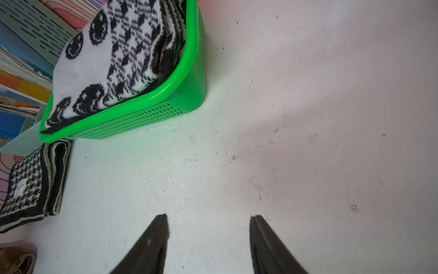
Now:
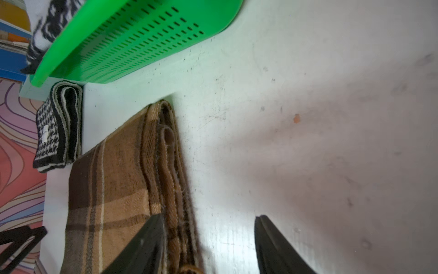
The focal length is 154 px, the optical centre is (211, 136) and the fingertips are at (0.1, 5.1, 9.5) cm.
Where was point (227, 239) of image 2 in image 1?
[200, 242]
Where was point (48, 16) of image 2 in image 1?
[79, 99]
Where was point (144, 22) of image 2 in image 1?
[150, 108]
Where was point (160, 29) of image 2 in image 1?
[158, 111]
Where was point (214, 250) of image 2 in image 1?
[191, 254]
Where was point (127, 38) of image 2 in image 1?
[136, 114]
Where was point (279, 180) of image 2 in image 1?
[228, 193]
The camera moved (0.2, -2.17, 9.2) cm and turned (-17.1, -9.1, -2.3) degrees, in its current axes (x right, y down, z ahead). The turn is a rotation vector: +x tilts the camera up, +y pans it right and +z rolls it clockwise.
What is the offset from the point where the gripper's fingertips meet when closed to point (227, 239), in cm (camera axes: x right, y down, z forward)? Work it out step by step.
Same point in image 1: (200, 242)
Lens distortion: small
Corrected for the turn = (200, 242) rotated by (17.1, 9.1, 2.3) degrees = (222, 184)
Shift in y = 184 − 239 = -55 px
Pixels from centre = 184 − 136 = 48 px
Depth = (focal length × move down − pixels from centre × move ahead) ÷ shift = (154 × (-2.17) − 48 × 9.2) ÷ (-55) = (-334.18 − 441.6) ÷ (-55) = -775.78 ÷ (-55) = 14.1 cm
Right of the camera ≈ 1.4 cm
Down from the camera ≈ 8.8 cm
Offset = (right, down, depth) − fingertips = (1.4, 8.8, 14.1) − (0.1, 5.1, 9.5) = (1.3, 3.7, 4.6) cm
Between the fingers? no
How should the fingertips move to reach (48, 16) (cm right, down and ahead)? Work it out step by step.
Same point in image 1: (79, 99)
Lens distortion: small
Corrected for the turn = (79, 99) rotated by (17.1, 9.1, 2.3) degrees = (106, 48)
Shift in x = 106 − 48 = 58 px
Pixels from centre = 106 − 211 = -105 px
Depth = (focal length × move right − pixels from centre × move ahead) ÷ shift = (154 × 0.2 − (-105) × 9.2) ÷ 58 = (30.8 − (-966)) ÷ 58 = 996.8 ÷ 58 = 17.2 cm
Right of the camera ≈ -18.4 cm
Down from the camera ≈ -12.6 cm
Offset = (right, down, depth) − fingertips = (-18.4, -12.6, 17.2) − (0.1, 5.1, 9.5) = (-18.5, -17.7, 7.7) cm
Between the fingers? no
